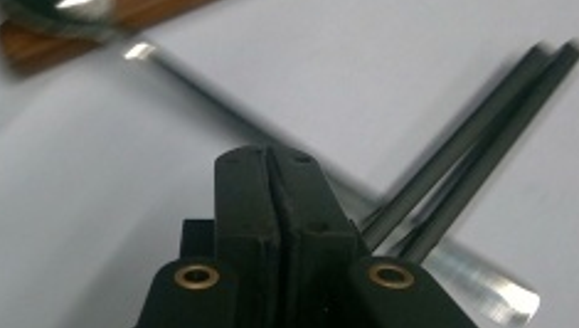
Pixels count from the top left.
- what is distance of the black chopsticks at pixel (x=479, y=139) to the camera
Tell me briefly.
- Maybe 161 millimeters.
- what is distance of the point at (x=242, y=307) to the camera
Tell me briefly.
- Maybe 74 millimeters.
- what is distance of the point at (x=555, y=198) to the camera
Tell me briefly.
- Maybe 157 millimeters.
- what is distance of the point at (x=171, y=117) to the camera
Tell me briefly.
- Maybe 149 millimeters.
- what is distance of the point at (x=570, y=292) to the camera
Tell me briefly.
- Maybe 145 millimeters.
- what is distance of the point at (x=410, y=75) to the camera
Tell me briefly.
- Maybe 169 millimeters.
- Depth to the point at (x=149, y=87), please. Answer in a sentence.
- I'd say 152 millimeters.
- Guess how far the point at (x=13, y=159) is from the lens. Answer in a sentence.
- The depth is 135 millimeters.
